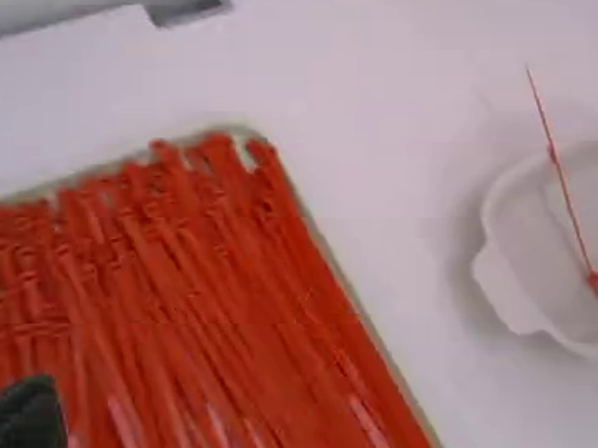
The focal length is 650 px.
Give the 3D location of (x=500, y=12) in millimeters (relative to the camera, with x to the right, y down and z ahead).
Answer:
(185, -194, 566)

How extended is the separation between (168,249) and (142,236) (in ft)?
0.059

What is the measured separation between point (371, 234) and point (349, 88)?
12.5 centimetres

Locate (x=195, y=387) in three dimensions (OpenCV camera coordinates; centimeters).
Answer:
(-5.7, 9.0, 37.9)

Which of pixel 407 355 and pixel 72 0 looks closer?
pixel 407 355

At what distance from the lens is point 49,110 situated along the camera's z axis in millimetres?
456

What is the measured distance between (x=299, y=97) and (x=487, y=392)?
0.821 ft

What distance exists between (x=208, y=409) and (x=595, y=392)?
254 mm

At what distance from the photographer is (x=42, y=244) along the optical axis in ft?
1.315

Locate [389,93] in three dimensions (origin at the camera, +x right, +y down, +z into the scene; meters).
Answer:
(0.072, -0.104, 0.506)

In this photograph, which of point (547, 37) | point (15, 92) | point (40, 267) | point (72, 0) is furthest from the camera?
point (547, 37)

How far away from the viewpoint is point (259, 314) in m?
0.406

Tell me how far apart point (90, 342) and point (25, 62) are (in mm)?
216

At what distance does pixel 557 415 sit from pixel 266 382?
19.1 cm

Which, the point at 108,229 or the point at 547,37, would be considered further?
the point at 547,37

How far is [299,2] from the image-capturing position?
53.3 cm

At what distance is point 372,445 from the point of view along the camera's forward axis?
1.259ft

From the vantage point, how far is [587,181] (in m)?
0.493

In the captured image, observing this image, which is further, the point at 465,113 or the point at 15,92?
the point at 465,113

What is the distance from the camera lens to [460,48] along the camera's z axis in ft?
1.766

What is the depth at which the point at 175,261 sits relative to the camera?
40.7cm

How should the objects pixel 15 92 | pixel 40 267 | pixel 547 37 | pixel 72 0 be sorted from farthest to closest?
1. pixel 547 37
2. pixel 72 0
3. pixel 15 92
4. pixel 40 267

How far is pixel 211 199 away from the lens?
0.429m
